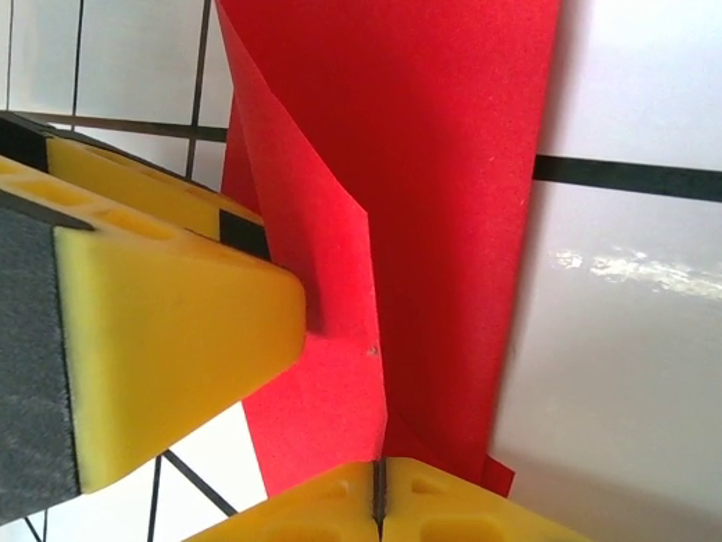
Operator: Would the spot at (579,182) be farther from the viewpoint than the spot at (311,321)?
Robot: no
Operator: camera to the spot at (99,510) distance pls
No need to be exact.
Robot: roughly 21 centimetres
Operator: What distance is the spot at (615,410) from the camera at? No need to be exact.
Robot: roughly 8 centimetres
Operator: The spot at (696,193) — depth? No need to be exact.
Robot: roughly 7 centimetres
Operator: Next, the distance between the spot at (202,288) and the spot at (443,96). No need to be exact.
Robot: roughly 5 centimetres
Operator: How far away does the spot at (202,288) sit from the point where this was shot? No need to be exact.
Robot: roughly 8 centimetres
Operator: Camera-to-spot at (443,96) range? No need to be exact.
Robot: roughly 9 centimetres
